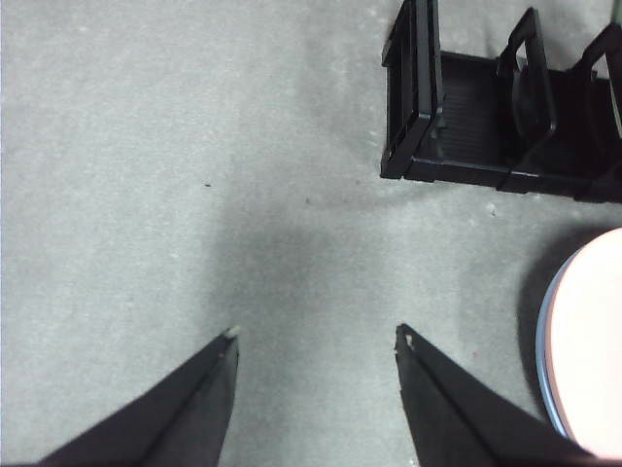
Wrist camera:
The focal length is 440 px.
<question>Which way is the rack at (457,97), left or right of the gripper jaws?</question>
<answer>right</answer>
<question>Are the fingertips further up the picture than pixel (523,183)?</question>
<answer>no</answer>
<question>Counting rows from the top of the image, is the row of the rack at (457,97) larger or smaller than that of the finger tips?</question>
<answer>smaller</answer>
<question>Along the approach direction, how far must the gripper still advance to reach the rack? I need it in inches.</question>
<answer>11.1</answer>
